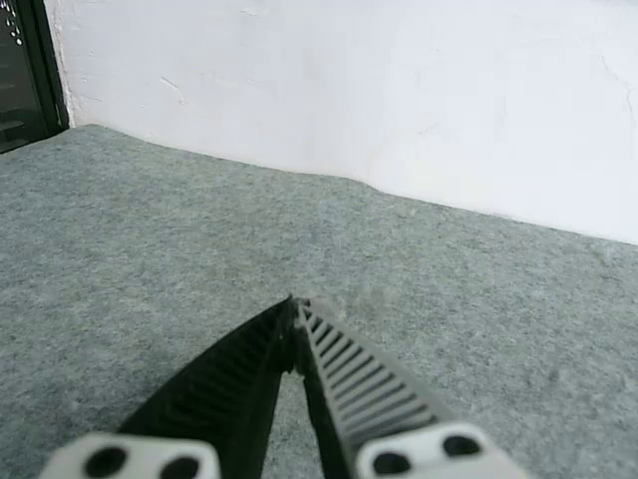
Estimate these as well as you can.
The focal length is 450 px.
Report the depth value at the white wall at 400,91. [centimeters] Answer: 40.8 cm
If you stretched a string from the surface at 190,155 straight to the white wall at 400,91, how long would it be, in centimeters? Answer: 23.0 cm
Say whether the surface at 129,86 is located less than 90 cm from the camera that shot this. Reply YES or NO. Answer: YES
How far off is the surface at 359,229 from whoever took this picture, in centimeters? Answer: 39.2 cm
